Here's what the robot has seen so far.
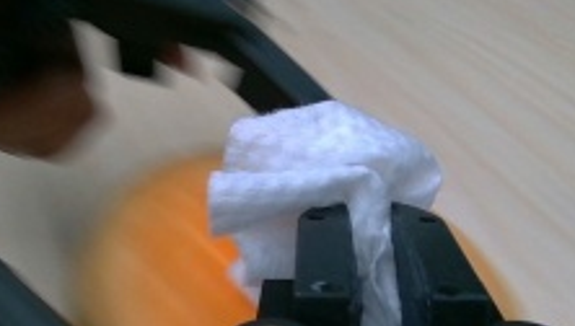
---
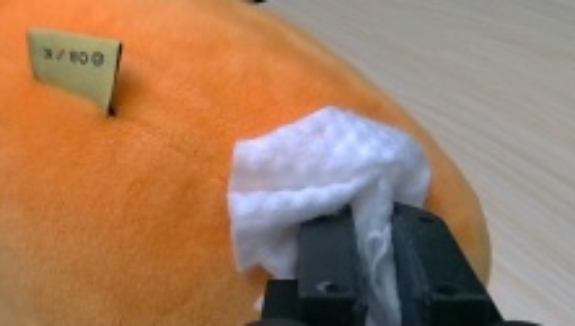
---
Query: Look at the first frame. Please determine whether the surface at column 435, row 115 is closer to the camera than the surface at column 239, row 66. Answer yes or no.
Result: no
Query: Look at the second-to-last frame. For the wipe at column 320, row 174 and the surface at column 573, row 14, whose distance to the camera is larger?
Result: the surface at column 573, row 14
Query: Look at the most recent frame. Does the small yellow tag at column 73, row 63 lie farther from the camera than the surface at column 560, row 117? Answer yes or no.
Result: no
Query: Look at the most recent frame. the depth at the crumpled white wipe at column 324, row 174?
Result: around 9.8cm
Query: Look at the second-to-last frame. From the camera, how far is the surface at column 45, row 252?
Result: around 27.0cm
